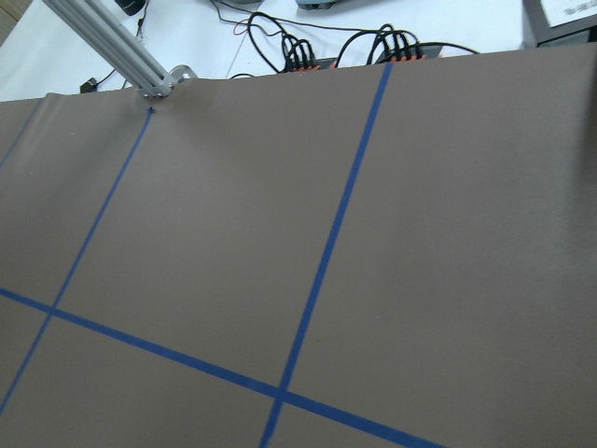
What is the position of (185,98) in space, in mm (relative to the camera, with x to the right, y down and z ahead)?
(-166, -181, 628)

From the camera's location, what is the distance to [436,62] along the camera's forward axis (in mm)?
506

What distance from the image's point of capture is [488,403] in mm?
334

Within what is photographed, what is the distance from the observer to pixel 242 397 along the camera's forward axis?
399mm

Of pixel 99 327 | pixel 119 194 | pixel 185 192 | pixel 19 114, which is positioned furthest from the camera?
pixel 19 114

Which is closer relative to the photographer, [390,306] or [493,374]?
[493,374]

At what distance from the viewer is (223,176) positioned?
53.2cm

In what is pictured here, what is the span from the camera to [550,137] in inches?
16.38

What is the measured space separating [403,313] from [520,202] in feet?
0.492

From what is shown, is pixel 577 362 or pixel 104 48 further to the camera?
pixel 104 48

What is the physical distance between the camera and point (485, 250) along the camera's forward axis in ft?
1.273

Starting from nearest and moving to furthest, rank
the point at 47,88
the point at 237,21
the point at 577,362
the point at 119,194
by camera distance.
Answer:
the point at 577,362
the point at 119,194
the point at 237,21
the point at 47,88

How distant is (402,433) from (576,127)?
32.6cm

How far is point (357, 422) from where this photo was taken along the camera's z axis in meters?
0.358

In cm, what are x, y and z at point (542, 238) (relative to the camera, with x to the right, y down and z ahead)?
(21.4, 1.4, 37.7)

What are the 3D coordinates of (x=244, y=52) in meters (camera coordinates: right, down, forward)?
(-0.102, -0.322, 0.816)

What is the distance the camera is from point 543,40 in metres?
0.497

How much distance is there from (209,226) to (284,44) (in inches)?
16.11

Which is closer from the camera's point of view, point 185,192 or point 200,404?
point 200,404

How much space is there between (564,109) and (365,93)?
0.210m

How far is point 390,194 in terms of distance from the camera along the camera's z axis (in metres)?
0.446

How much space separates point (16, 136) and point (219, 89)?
395mm

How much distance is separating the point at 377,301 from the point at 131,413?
26.7 cm
